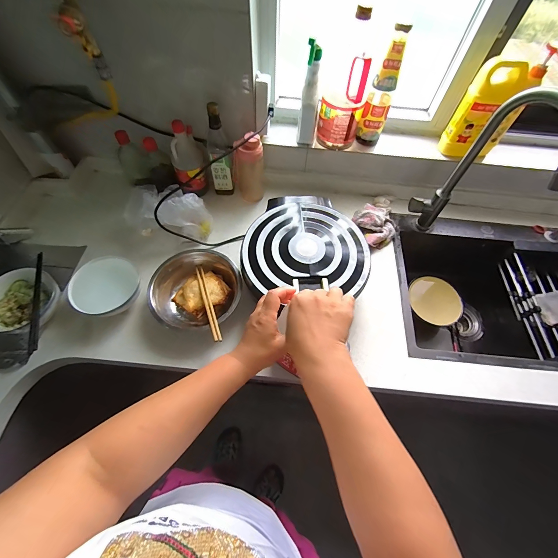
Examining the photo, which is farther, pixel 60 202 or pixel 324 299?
pixel 60 202

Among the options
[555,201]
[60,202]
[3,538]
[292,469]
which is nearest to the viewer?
[3,538]

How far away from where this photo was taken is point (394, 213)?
883 millimetres

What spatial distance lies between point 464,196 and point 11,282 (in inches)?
56.03

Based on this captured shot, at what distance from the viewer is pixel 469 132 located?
2.448 ft

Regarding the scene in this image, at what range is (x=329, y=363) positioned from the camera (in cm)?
30.4

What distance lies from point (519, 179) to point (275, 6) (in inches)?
35.36

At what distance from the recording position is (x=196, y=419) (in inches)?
13.55

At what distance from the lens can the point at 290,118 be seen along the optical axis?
85.9 centimetres

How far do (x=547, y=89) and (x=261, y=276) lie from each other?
630 millimetres

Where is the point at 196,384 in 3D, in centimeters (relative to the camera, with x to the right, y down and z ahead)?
(-10.7, 13.5, 35.9)

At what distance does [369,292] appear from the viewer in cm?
72.4

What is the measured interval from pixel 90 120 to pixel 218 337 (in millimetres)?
788

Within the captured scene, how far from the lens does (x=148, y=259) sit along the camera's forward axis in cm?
81.0

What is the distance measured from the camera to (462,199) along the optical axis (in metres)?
1.04

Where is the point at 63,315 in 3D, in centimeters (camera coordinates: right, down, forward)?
(-52.7, 8.9, 68.3)

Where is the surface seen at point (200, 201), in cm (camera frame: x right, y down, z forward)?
(-21.0, -20.8, 74.9)

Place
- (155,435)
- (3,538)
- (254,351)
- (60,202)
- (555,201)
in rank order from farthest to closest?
1. (60,202)
2. (555,201)
3. (254,351)
4. (155,435)
5. (3,538)

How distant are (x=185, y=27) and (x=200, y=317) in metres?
0.74

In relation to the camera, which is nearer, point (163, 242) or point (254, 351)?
point (254, 351)

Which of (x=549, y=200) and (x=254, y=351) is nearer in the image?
(x=254, y=351)

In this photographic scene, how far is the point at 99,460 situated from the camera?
0.28m

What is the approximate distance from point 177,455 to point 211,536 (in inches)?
4.44
